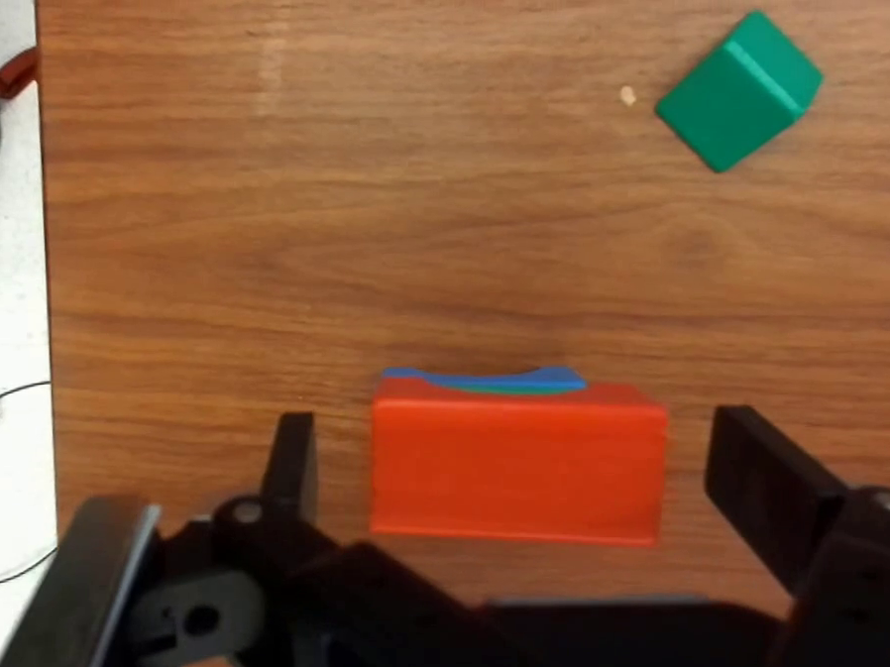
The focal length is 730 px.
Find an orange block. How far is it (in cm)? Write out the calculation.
Position in the image: (496, 465)
Edges: (372, 453), (663, 466)
Size in the image = sqrt((663 - 372)^2 + (466 - 453)^2) = 291 px
Actual size ≈ 6.7 cm
Depth = focal length * actual size / size in the image = 730 * 6.7 / 291 = 16.8 cm
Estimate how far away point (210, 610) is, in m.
0.113
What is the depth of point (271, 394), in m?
0.243
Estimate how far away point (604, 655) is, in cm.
8.5
